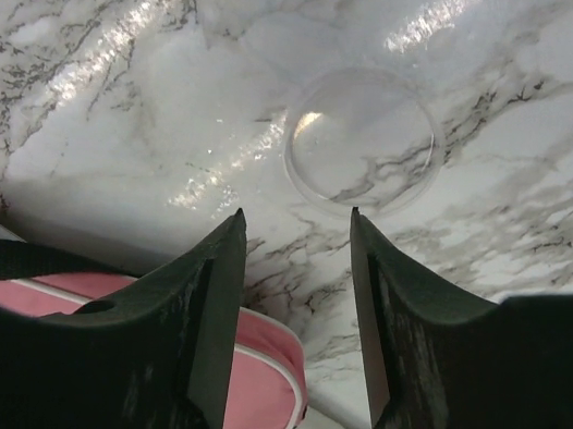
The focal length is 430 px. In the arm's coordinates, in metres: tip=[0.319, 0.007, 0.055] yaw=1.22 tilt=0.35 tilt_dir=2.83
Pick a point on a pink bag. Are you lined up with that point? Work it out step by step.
Pink bag: at (266, 399)
Spot straight below the gripper: (301, 165)
Offset right in the picture ~ -0.018 m
Offset up in the picture ~ -0.103 m
Picture right, in the arm's axes = (cos(yaw), sin(yaw)) = (cos(1.22), sin(1.22)) = (0.344, 0.939)
Picture up, in the arm's axes = (-sin(yaw), cos(yaw)) = (-0.939, 0.344)
Move = offset right * picture right + offset up * picture up = -0.018 * (0.344, 0.939) + (-0.103) * (-0.939, 0.344) = (0.091, -0.052) m
Goal = tip + move = (0.319, 0.007) + (0.091, -0.052) = (0.410, -0.045) m
Distance to move = sqrt(0.091**2 + (-0.052)**2) = 0.105 m
Lined up (within 0.02 m)? 0.105 >= 0.02, so no
